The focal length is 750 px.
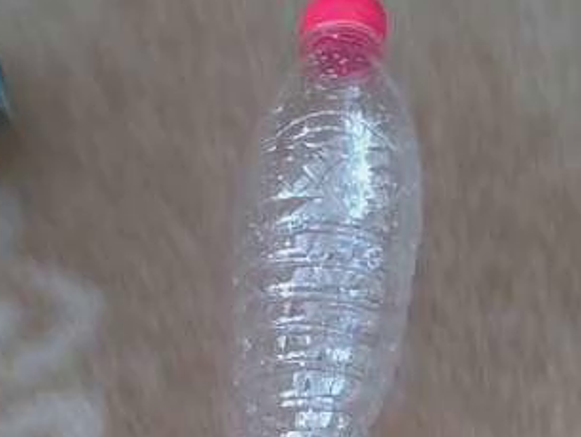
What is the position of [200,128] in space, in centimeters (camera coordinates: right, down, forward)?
(-4.1, -4.0, 34.4)

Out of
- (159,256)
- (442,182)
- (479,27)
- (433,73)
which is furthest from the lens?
(479,27)

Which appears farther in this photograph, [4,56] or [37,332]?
[4,56]

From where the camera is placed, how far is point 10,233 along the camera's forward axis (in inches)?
11.44

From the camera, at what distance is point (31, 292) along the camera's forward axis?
279 mm

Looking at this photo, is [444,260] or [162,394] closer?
[162,394]

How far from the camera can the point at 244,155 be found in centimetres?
34.3

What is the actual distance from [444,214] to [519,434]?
106 millimetres

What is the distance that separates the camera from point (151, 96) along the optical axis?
0.347 meters

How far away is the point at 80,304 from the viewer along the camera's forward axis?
28.2 cm

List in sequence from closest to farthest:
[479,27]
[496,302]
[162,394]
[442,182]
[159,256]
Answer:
[162,394], [159,256], [496,302], [442,182], [479,27]

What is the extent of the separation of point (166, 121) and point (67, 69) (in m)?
0.051

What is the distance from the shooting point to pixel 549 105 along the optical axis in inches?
16.32

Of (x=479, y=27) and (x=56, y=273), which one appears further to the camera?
(x=479, y=27)

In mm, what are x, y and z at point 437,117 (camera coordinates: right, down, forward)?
(74, -50, 388)

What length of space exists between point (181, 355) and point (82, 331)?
0.038 m

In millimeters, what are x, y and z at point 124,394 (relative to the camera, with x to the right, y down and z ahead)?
(-61, 64, 266)

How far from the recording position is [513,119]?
1.316 ft

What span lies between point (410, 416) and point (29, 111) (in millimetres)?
206

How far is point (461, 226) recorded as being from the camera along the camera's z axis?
352 mm

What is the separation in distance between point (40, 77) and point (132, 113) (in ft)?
0.143

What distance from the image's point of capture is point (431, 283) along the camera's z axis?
33.0 centimetres

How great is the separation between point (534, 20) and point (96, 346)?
0.323 metres
